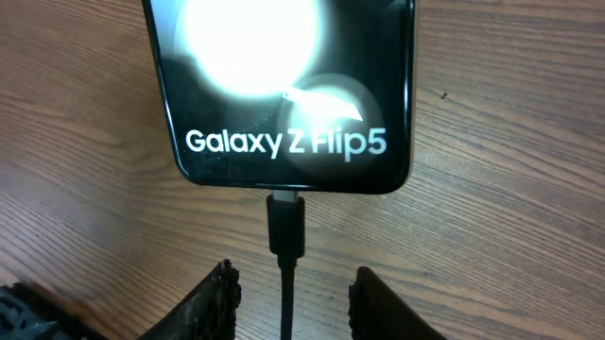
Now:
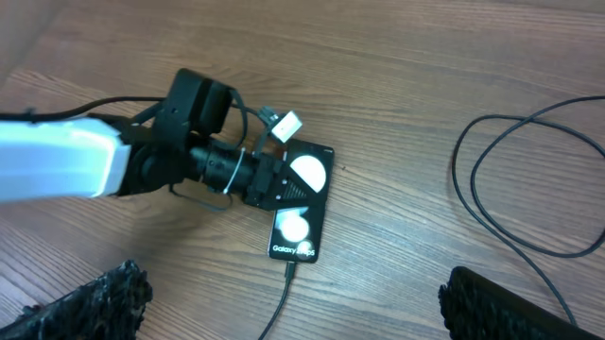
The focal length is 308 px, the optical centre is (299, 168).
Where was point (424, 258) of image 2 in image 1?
[579, 240]
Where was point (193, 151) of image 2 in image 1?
moved
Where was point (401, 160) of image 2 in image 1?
[542, 80]
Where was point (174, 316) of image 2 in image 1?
hidden
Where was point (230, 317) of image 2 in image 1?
[273, 313]
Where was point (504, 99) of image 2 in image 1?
out of view
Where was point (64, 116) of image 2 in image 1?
moved
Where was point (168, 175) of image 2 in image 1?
moved
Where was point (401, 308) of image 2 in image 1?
[536, 314]
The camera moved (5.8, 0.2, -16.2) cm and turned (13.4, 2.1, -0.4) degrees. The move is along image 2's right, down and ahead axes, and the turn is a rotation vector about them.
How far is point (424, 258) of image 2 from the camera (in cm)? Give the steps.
Same point in image 1: (579, 240)
Lens distortion: small
Corrected for the turn = (579, 240) rotated by (-13.4, -2.1, 0.4) degrees = (581, 320)
Shift in x = 581 - 424 = 157 px
Pixels from centre = 581 - 299 = 282 px
Depth = (focal length × move right - pixels from centre × move ahead) / shift = (308 × 5.8 - 282 × (-16.2)) / 157 = (1786.4 - (-4568.4)) / 157 = 6354.8 / 157 = 40.5 cm
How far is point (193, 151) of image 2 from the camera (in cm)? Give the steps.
Same point in image 1: it moved, so can't triangulate
Estimated depth ≈ 35.2 cm
